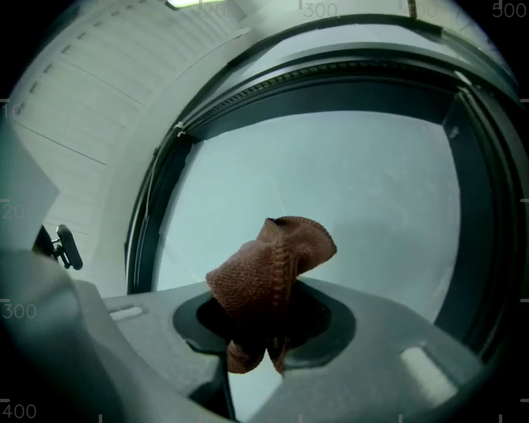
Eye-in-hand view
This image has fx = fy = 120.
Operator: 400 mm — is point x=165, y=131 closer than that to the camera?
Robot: nope
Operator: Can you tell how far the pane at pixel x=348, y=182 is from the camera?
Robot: It's about 140 mm away.
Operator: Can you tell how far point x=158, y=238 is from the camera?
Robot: Point x=158, y=238 sits about 421 mm away.
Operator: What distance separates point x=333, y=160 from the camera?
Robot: Roughly 157 mm.
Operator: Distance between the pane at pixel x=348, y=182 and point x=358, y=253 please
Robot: That's roughly 88 mm.
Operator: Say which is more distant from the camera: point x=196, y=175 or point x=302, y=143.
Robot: Point x=196, y=175 is the farther one.
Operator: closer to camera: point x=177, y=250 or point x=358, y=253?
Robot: Point x=358, y=253, it seems.
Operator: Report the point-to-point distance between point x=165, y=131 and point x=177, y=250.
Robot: Close to 1333 mm.
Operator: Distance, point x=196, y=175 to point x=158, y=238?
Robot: Best guess: 328 mm.
